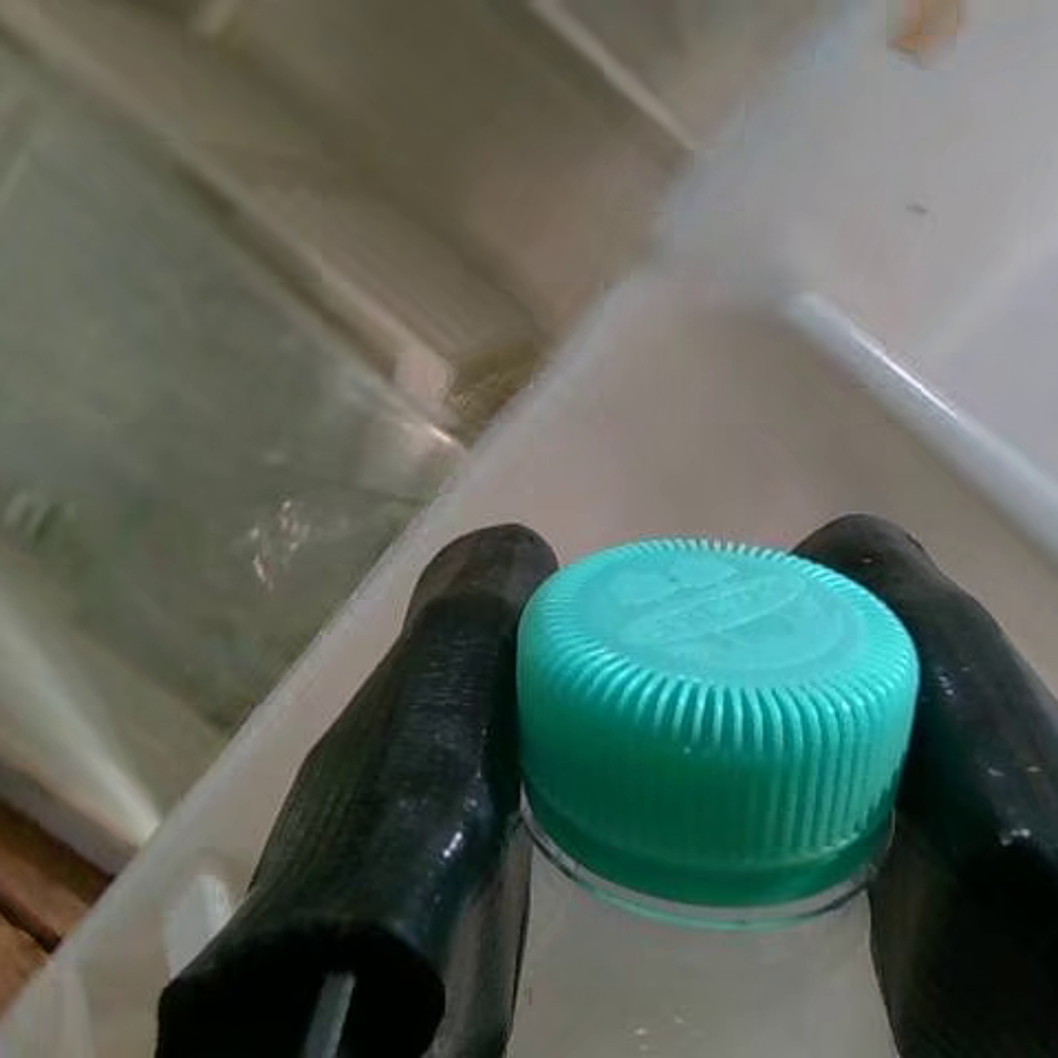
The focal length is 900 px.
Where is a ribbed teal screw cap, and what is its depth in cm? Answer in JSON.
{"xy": [719, 693], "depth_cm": 5.9}
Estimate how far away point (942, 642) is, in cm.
7.0
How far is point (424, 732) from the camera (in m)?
0.06
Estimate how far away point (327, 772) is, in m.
0.06
